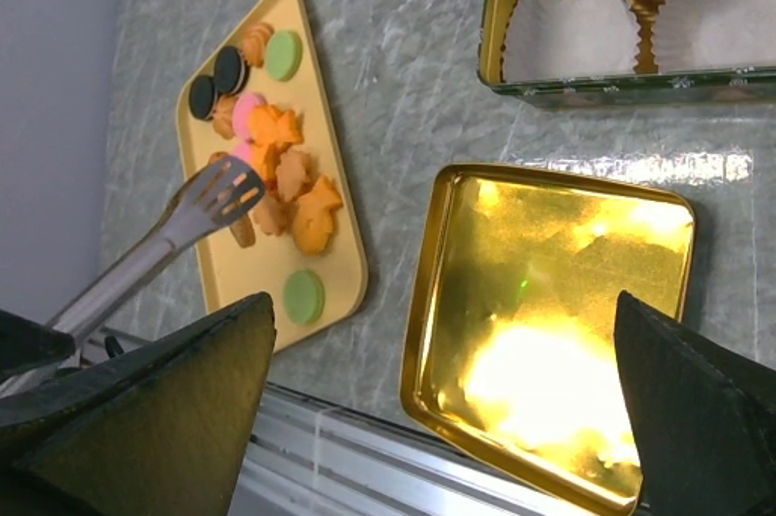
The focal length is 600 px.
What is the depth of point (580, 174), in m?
0.34
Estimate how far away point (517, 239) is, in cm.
36.8
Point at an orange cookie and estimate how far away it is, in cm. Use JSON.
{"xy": [257, 35], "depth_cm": 54.3}
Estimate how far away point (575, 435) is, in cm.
33.6
